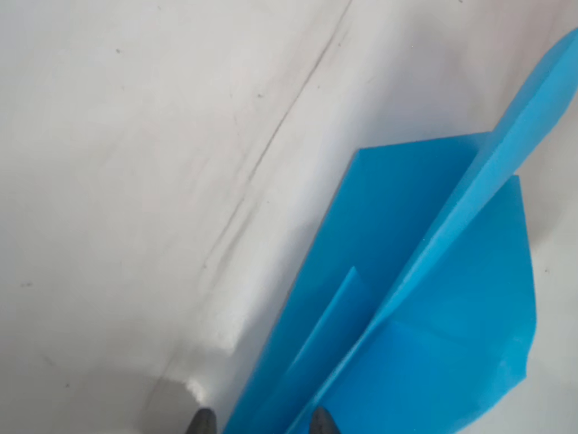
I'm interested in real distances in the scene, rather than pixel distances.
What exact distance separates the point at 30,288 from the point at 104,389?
0.089 ft

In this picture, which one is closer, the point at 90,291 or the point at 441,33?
the point at 90,291

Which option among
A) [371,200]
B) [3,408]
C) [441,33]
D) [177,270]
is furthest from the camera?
[441,33]

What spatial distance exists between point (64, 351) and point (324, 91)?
3.89 inches

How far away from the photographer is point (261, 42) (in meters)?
0.108

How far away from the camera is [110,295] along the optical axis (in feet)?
0.274

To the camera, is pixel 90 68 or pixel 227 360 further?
pixel 227 360

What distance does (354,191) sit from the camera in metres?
0.128

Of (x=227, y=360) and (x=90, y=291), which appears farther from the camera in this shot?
(x=227, y=360)

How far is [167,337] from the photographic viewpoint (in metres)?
0.092

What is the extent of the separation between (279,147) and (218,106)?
0.072ft

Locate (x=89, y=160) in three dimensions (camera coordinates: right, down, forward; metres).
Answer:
(-0.044, -0.012, 0.080)

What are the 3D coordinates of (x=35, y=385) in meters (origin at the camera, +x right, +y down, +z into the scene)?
(-0.053, 0.033, 0.075)

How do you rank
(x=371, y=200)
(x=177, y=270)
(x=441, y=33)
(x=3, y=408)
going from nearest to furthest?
1. (x=3, y=408)
2. (x=177, y=270)
3. (x=371, y=200)
4. (x=441, y=33)

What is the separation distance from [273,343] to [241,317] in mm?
13

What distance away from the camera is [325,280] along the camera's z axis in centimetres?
11.8

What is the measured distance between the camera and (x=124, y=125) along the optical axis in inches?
3.34

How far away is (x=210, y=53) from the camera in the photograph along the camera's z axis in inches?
3.86

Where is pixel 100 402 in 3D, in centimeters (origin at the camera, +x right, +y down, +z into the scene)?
(-4.3, 3.9, 8.3)

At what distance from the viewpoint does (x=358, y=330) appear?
121mm

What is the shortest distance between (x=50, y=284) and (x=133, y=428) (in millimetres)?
38

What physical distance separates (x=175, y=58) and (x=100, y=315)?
0.197 feet

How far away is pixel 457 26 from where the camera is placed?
0.576ft
